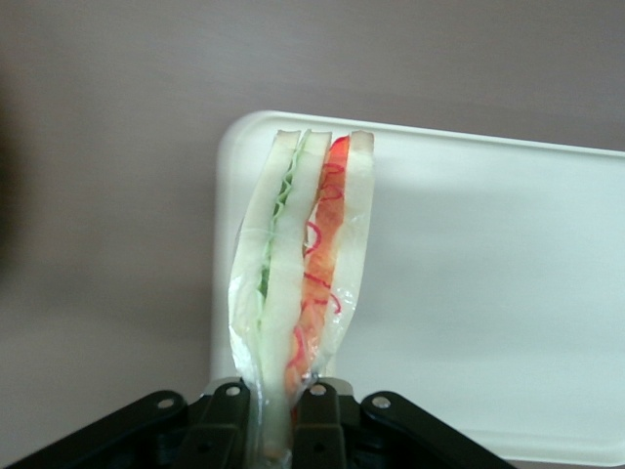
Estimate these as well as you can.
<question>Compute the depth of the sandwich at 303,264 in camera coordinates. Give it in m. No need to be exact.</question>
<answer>The depth is 0.14 m.</answer>
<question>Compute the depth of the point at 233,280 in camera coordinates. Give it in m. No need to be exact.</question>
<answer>The depth is 0.14 m.</answer>
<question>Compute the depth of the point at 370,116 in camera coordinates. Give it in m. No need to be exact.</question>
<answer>The depth is 0.26 m.</answer>
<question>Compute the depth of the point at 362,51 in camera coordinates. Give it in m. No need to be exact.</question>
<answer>The depth is 0.24 m.</answer>
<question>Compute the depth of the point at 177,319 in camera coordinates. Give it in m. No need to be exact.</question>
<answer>The depth is 0.30 m.</answer>
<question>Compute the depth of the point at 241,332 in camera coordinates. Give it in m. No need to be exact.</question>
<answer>The depth is 0.13 m.</answer>
